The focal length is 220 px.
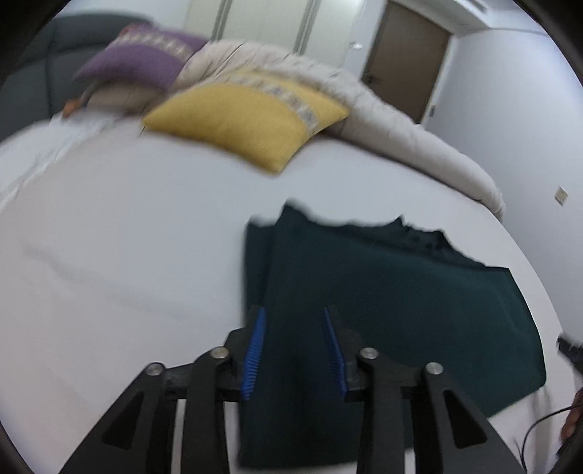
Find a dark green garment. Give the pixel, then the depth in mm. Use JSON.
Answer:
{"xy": [401, 291], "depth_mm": 210}

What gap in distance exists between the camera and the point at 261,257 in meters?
0.21

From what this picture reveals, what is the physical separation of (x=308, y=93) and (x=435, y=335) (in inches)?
22.64

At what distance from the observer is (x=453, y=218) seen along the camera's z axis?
441mm

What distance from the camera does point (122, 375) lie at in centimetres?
10.9

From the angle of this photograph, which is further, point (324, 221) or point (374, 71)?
point (374, 71)

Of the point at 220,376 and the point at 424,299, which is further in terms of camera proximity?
the point at 424,299

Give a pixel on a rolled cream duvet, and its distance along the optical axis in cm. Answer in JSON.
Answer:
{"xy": [401, 127], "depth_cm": 56.3}

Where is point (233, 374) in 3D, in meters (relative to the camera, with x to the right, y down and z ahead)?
(-0.021, 0.044, 0.070)

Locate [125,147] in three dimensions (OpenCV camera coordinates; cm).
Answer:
(-36.2, -22.7, 35.0)

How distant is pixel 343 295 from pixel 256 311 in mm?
106

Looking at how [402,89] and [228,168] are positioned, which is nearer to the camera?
[228,168]

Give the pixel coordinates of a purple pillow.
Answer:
[139,61]

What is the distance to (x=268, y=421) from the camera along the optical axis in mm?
115

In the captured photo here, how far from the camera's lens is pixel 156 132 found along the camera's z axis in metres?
0.42

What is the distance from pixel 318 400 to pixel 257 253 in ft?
0.46

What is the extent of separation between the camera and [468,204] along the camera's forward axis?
57.7 centimetres

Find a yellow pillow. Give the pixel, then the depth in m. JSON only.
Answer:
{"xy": [247, 116], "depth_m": 0.367}

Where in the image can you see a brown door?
(405, 61)

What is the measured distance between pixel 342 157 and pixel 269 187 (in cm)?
27.7

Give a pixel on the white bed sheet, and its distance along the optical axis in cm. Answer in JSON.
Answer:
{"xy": [127, 219], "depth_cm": 21.6}

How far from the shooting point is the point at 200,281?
187 millimetres

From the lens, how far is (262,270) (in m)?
0.20
